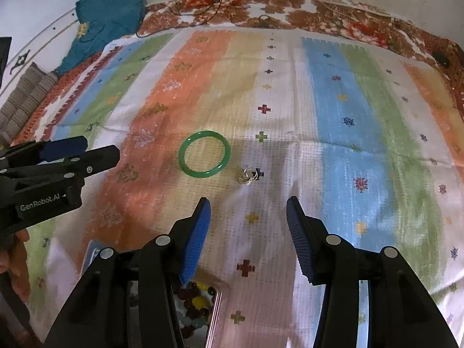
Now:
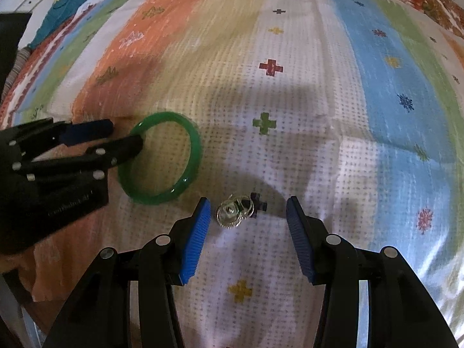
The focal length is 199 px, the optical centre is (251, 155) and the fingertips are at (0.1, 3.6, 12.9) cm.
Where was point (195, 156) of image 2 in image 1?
[226, 153]
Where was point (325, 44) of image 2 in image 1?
[296, 94]
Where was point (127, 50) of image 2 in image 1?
[170, 93]
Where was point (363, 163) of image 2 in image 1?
[312, 152]
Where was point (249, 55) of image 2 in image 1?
[252, 102]
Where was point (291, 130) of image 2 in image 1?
[274, 139]
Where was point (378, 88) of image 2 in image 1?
[328, 116]
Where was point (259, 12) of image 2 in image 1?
[256, 72]
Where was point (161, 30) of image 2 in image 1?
[193, 82]
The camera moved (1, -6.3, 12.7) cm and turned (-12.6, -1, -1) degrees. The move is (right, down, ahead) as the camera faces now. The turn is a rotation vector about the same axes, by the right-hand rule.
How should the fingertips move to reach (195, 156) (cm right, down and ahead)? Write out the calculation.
In image 1: (226, 153)
Lens distortion: small
With the camera's turn undone = (226, 153) rotated by (12.6, 1, 1) degrees = (229, 108)
Parallax in y = 108 - 156 = -48 px
Pixels from centre = 108 - 155 = -47 px
Depth = (focal length * move down - pixels from centre * move ahead) / parallax = (199 * (-6.3) - (-47) * 12.7) / (-48) = (-1253.7 - (-596.9)) / (-48) = -656.8 / (-48) = 13.7 cm
Right of the camera: about -4.0 cm
Down from the camera: about 0.1 cm
From the fingertips = (right, down, depth) - fingertips = (-4.0, 0.1, 13.7) - (0.1, 3.6, 12.9) = (-4.1, -3.5, 0.8) cm
Between the fingers? no
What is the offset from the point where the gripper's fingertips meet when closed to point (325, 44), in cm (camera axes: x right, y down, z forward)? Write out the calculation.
In image 1: (296, 94)
Lens distortion: too large to triangulate
Estimated depth: about 17.5 cm
Right of the camera: about 7.8 cm
Down from the camera: about -11.7 cm
From the fingertips = (right, down, depth) - fingertips = (7.8, -11.7, 17.5) - (0.1, 3.6, 12.9) = (7.7, -15.3, 4.6) cm
Between the fingers? no
